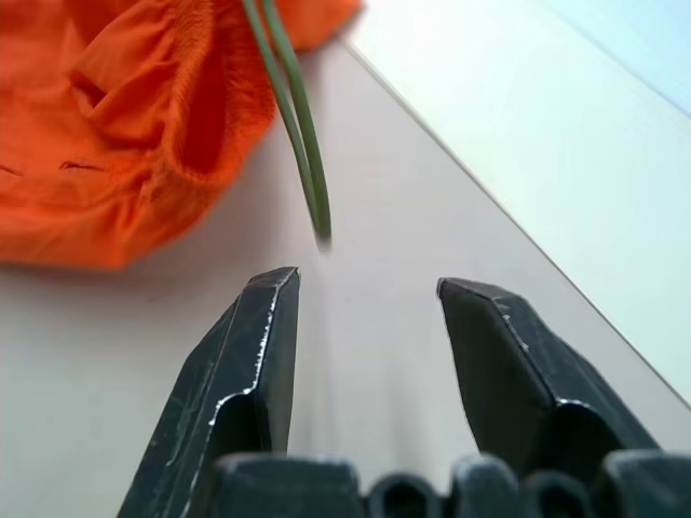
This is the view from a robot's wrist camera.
Camera distance of the surface at (54, 123) (mm)?
=> 189
What's the z-distance of the surface at (527, 273) from the camera (mm)?
=> 189
How far is the surface at (217, 373) from where the picture was taken (mm)?
=> 60
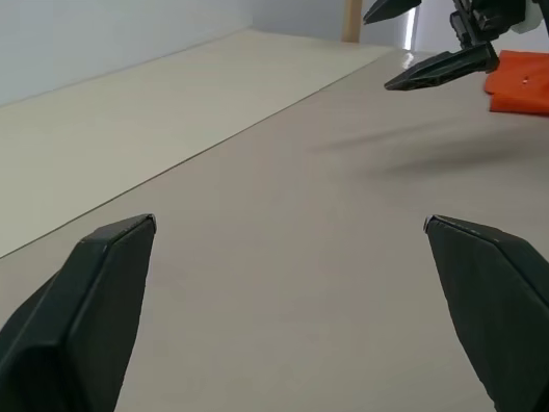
Camera distance of the surface at (132, 326) (mm)?
=> 82
What's the z-distance of the surface at (441, 259) from the camera (mm)?
=> 100
How far is the surface at (371, 159) from where the picture was taken (mm)?
=> 402
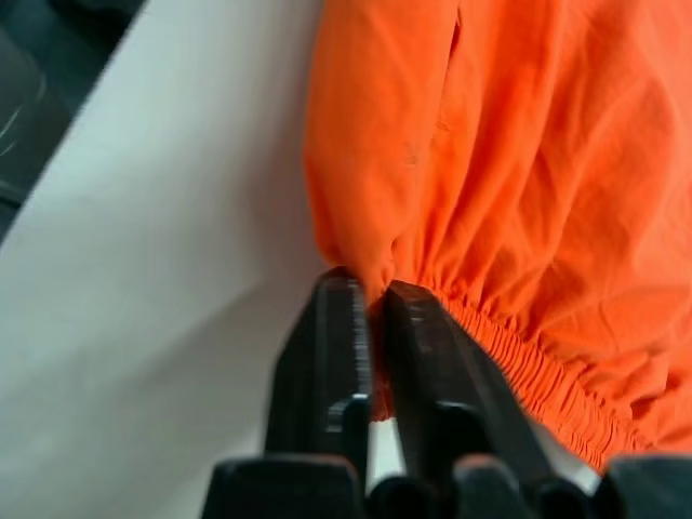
Camera distance of the surface at (394, 110) (mm)?
=> 84
What's the z-distance of the surface at (145, 63) from the camera (mm)?
=> 100
How far is the surface at (103, 313) from where the picture was taken (mm)?
=> 103
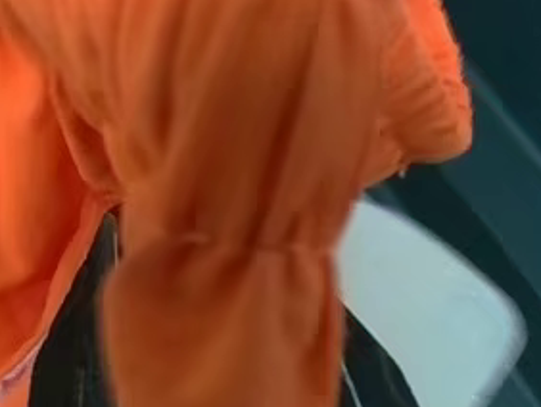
Camera distance of the surface at (373, 108) (mm)?
=> 75
What's the z-distance of the surface at (217, 183) from the camera (mm)?
=> 67
How far is the surface at (444, 52) from where the picture was taken (mm)?
=> 89
